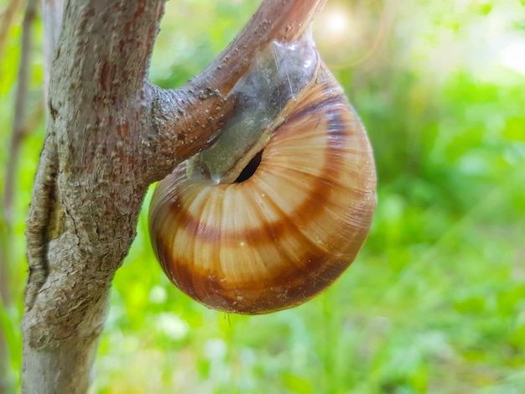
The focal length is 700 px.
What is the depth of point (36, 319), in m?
0.090
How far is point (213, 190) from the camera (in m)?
0.097
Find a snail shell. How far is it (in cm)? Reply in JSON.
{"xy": [272, 210], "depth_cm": 9.4}
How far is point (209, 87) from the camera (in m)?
0.090
